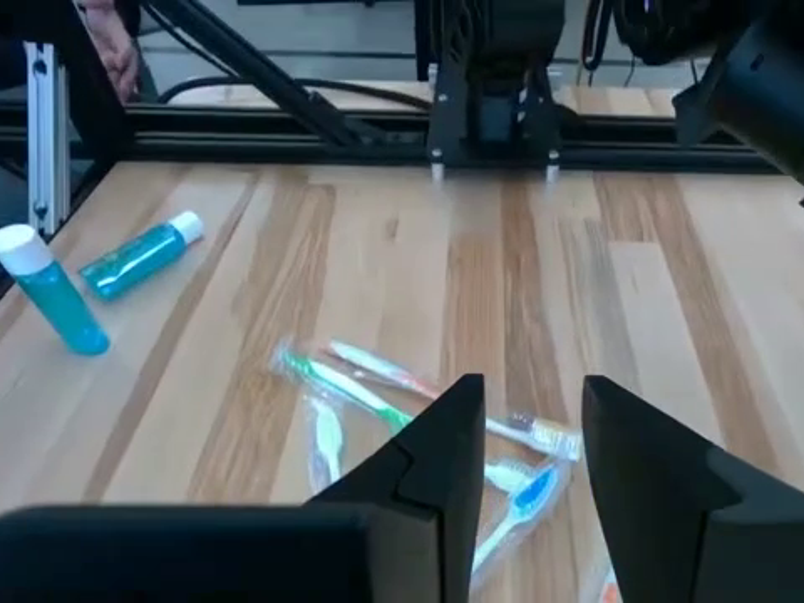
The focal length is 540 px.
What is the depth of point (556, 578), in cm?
27.0
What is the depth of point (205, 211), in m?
0.462
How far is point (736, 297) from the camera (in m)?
0.409
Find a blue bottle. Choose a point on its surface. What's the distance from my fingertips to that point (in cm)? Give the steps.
Where the fingertips would meet: pixel (535, 394), depth ≈ 10.9 cm
Blue bottle: pixel (15, 243), depth ≈ 29.7 cm
Forward = object depth − fingertip depth = 29.7 − 10.9 = 18.8 cm
Right of the fingertips ≈ -26.9 cm
Down from the fingertips ≈ -5.1 cm
Distance = √(forward² + right² + down²) = √(18.8² + (-26.9)² + (-5.1)²) = 33.2 cm
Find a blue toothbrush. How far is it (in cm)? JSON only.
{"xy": [528, 501], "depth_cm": 29.4}
